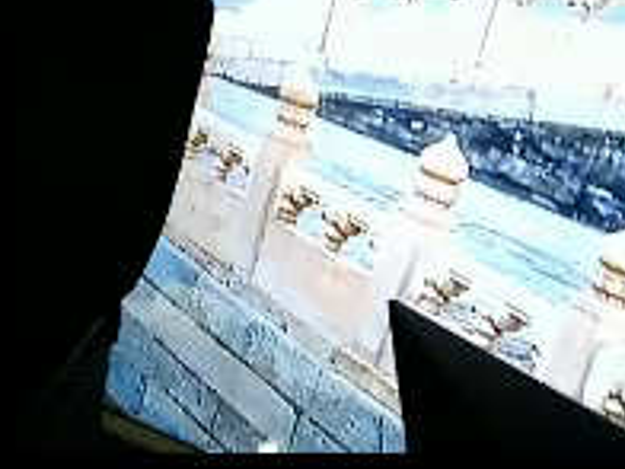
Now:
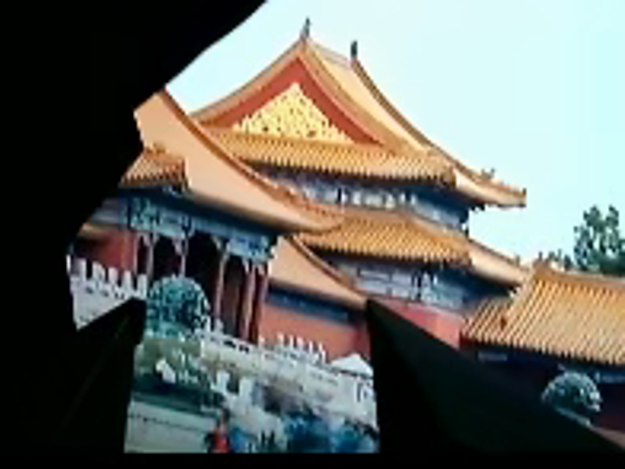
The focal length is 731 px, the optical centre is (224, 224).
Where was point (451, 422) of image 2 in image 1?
on the gripper
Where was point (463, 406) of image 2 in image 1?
on the gripper
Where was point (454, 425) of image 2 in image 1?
on the gripper
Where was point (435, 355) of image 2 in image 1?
on the gripper
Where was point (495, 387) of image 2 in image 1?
on the gripper
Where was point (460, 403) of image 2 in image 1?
on the gripper
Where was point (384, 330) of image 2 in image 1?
on the gripper
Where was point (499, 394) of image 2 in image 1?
on the gripper
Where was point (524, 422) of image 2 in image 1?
on the gripper
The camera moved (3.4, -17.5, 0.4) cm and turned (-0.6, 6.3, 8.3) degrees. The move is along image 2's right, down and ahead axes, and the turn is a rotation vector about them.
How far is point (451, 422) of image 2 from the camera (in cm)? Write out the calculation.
Match in image 1: it moves with the camera, so can't triangulate
Depth by eye ~ 11.4 cm
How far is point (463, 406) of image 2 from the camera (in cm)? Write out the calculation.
Match in image 1: it moves with the camera, so can't triangulate
Depth by eye ~ 11.4 cm
